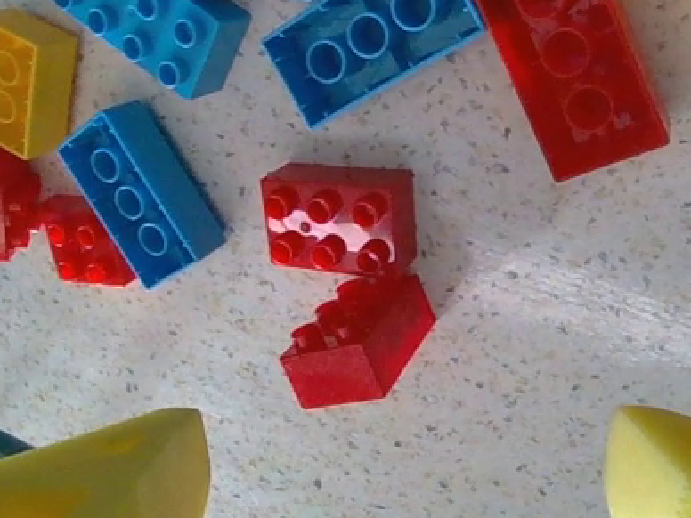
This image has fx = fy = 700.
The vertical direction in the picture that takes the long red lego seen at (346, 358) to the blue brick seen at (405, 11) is up.
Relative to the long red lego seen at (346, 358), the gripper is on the right.
